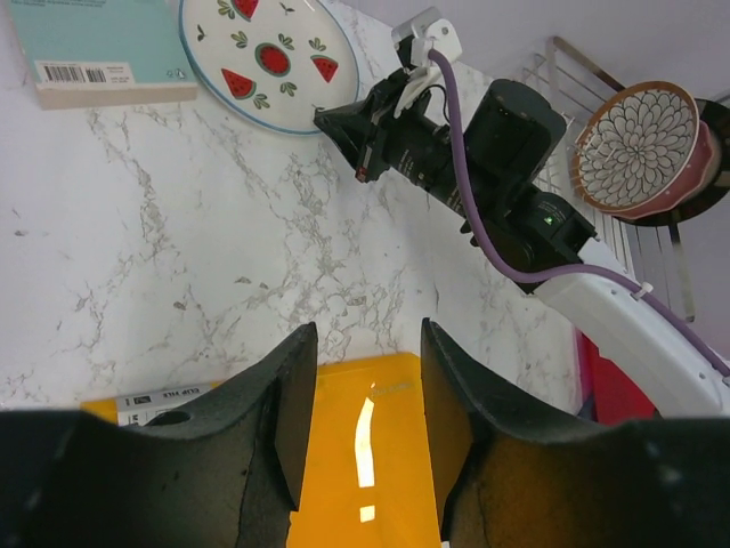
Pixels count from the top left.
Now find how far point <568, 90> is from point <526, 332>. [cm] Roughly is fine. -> 45 cm
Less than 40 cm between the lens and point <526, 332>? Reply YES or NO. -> NO
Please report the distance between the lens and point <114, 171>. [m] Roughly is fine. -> 0.38 m
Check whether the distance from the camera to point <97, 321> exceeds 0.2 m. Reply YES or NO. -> YES
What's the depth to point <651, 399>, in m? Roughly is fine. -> 0.37 m
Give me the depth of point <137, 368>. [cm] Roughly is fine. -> 36 cm
